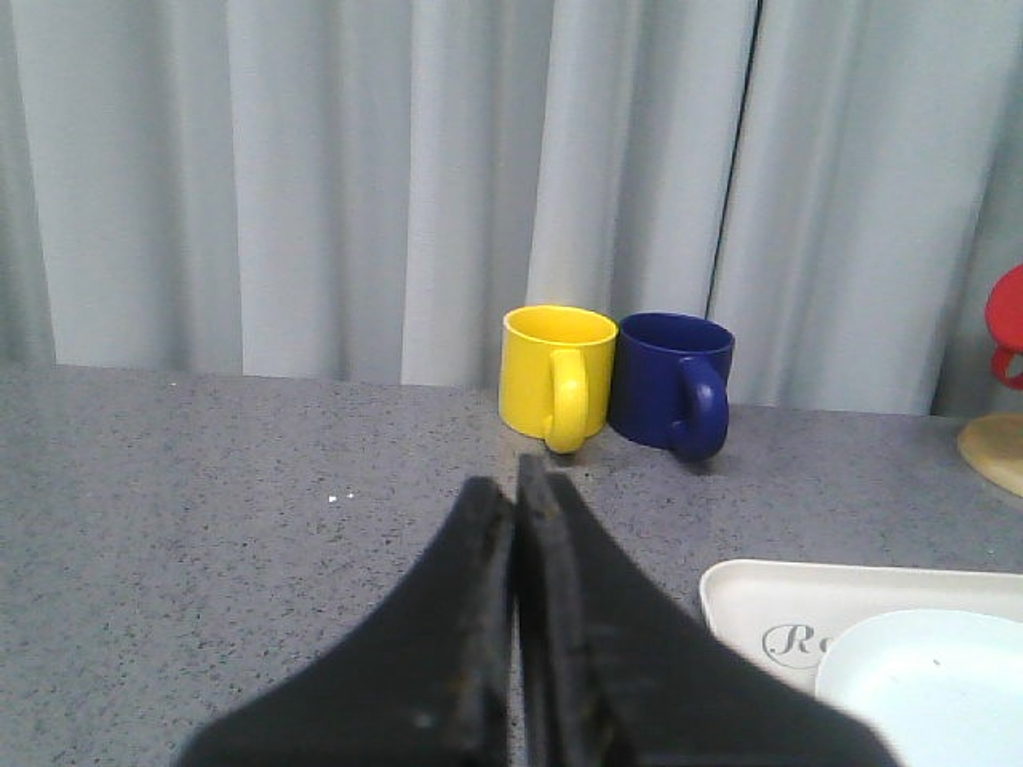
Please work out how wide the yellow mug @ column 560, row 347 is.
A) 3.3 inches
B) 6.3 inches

A) 3.3 inches

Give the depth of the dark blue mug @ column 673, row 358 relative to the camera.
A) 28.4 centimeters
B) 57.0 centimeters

B) 57.0 centimeters

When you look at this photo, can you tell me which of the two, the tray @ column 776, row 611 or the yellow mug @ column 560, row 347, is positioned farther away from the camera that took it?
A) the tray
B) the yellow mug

B) the yellow mug

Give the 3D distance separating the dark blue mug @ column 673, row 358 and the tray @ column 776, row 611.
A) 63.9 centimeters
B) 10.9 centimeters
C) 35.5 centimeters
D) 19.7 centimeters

D) 19.7 centimeters

